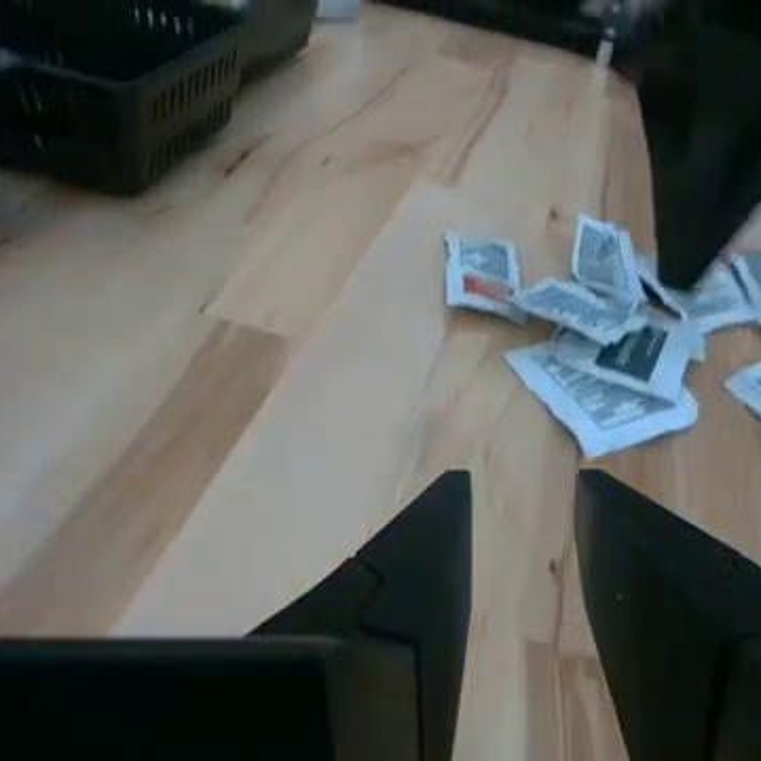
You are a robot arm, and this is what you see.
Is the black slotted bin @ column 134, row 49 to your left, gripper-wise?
Yes

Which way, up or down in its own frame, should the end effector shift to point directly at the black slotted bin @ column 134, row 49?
Up

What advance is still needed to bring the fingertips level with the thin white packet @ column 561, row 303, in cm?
16.1 cm

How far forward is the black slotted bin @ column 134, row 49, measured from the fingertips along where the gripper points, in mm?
273 mm

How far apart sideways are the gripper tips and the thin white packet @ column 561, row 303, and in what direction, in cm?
2.6 cm right

